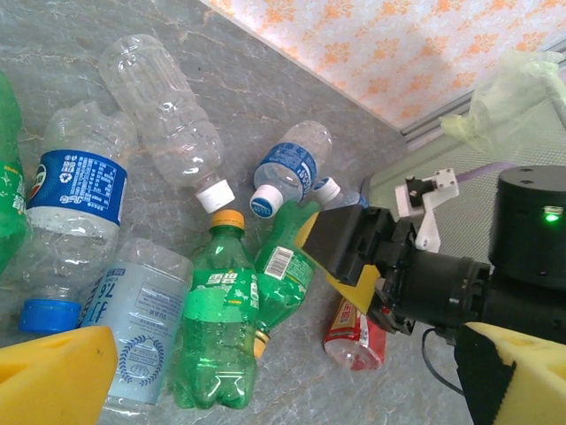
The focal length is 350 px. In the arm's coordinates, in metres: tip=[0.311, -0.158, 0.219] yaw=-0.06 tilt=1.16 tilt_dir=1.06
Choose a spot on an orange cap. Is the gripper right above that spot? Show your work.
Orange cap: at (227, 219)
Going straight down, the gripper lands at: (59, 380)
Error right in the picture ≈ 0.087 m
Error up in the picture ≈ 0.133 m
Picture right, in the arm's axes = (cos(yaw), sin(yaw)) = (cos(-0.06), sin(-0.06)) = (0.998, -0.060)
Picture up, in the arm's axes = (-sin(yaw), cos(yaw)) = (0.060, 0.998)
Move = error right * picture right + error up * picture up = 0.087 * (0.998, -0.060) + 0.133 * (0.060, 0.998) = (0.095, 0.128) m
New position = tip + move = (0.311, -0.158) + (0.095, 0.128) = (0.406, -0.030) m
Distance to move = sqrt(0.095^2 + 0.128^2) = 0.159 m
Lined up (within 0.02 m)? 0.159 >= 0.02, so no
